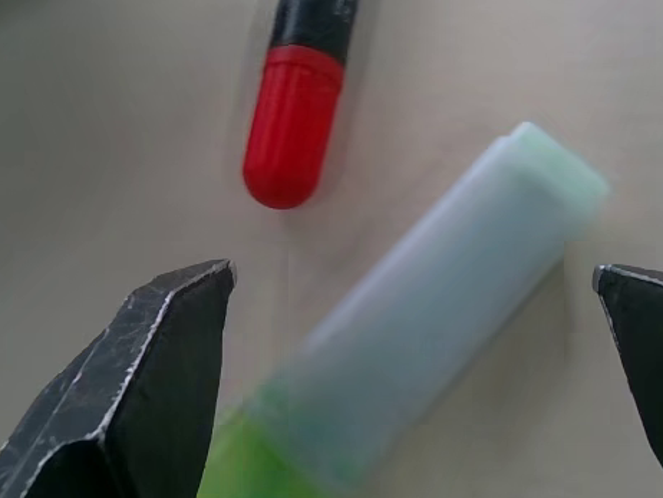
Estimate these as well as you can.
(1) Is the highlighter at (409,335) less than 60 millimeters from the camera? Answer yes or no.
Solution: No
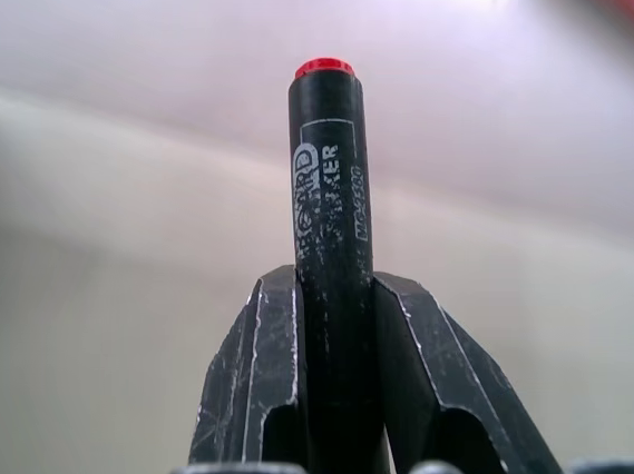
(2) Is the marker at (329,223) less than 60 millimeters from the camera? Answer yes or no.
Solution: No
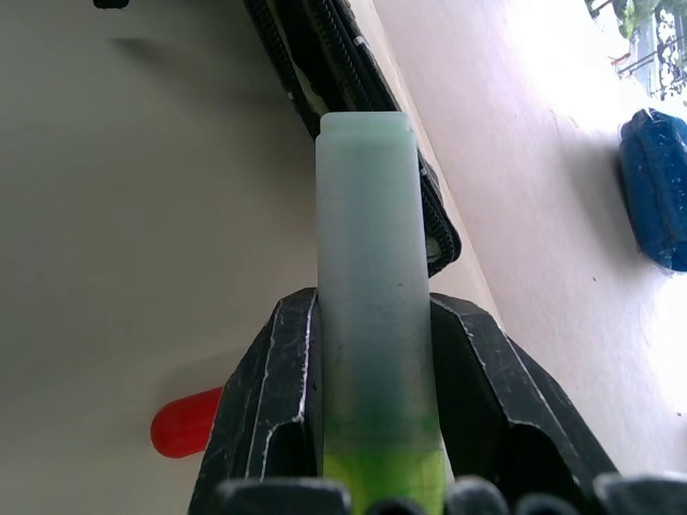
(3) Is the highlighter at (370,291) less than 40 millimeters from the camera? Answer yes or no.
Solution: No
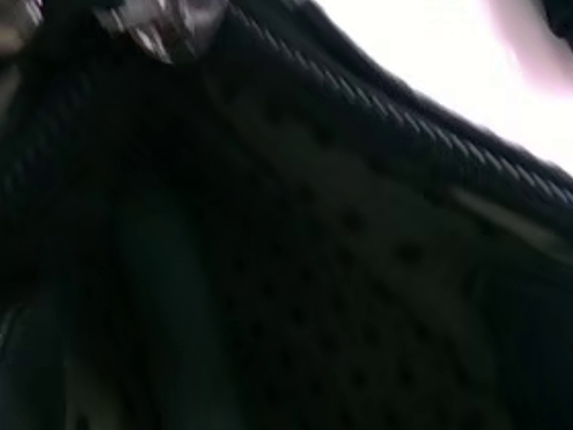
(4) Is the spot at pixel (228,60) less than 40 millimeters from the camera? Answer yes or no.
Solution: No
